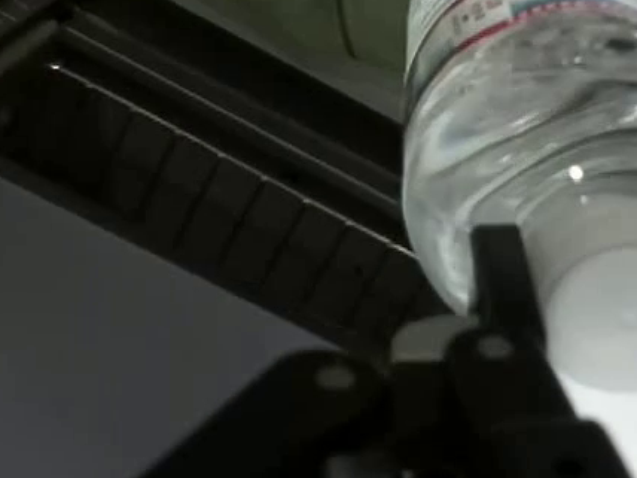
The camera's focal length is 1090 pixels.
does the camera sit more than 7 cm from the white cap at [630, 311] yep
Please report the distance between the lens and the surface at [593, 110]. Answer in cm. 18.3 cm or so.
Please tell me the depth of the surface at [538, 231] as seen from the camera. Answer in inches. It's roughly 6.5 in from the lens.
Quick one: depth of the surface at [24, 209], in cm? Maybe 44.0 cm.
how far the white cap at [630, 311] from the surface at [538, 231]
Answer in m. Estimated: 0.020 m.
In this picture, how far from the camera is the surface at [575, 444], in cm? The surface at [575, 444] sits about 10.0 cm away.
